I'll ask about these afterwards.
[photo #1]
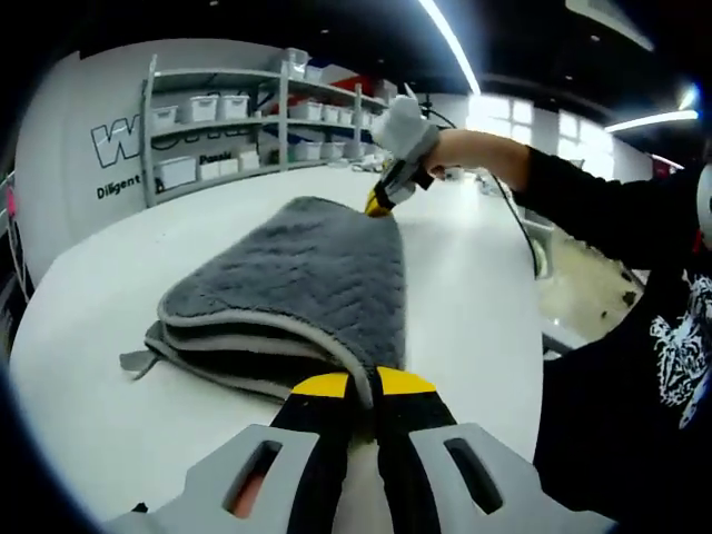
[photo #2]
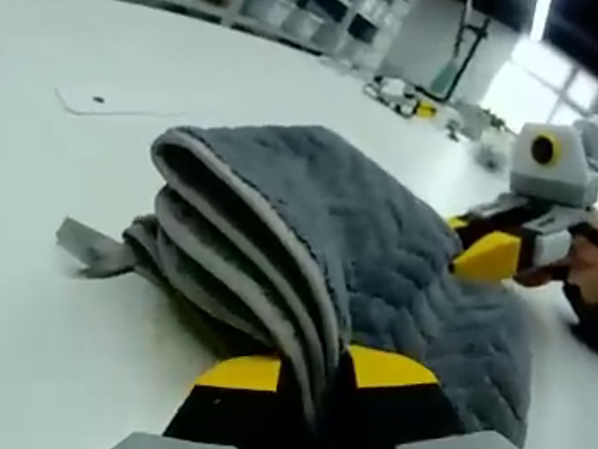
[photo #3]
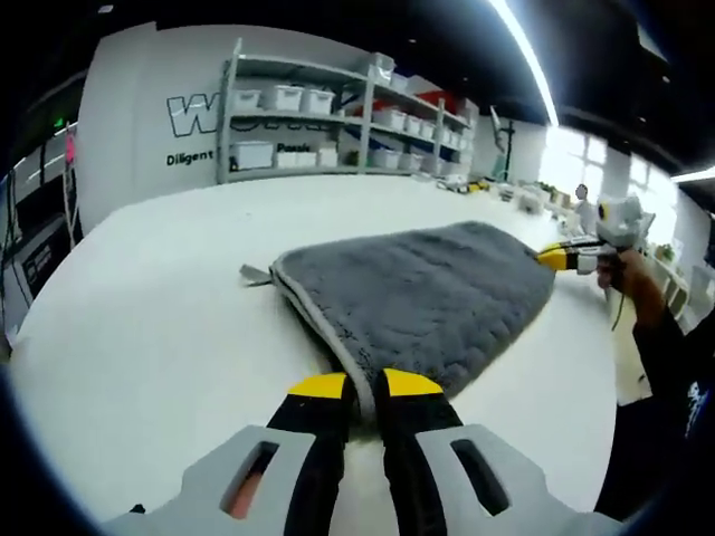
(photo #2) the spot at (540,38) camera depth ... 426 cm
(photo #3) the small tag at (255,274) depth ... 22 cm
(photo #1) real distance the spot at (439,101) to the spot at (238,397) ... 639 cm
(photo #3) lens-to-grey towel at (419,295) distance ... 18 cm
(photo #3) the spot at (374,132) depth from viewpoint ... 320 cm
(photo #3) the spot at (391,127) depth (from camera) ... 263 cm
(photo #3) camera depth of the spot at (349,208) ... 52 cm
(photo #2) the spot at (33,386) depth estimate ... 9 cm
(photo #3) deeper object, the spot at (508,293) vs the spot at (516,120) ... the spot at (516,120)
